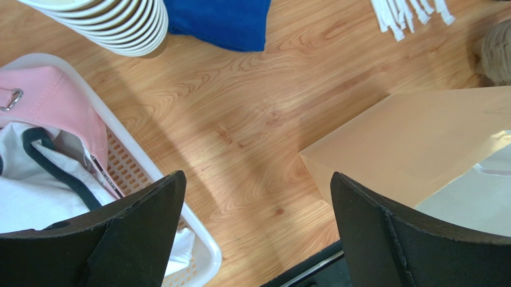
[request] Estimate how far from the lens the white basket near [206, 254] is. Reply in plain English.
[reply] From the look of it, the white basket near [206, 254] is 14.3 in from the camera.
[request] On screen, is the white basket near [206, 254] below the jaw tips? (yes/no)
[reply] Yes.
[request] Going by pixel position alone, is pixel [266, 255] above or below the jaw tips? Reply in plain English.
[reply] Pixel [266, 255] appears below the jaw tips in the picture.
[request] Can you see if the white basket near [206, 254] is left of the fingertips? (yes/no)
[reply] Yes.
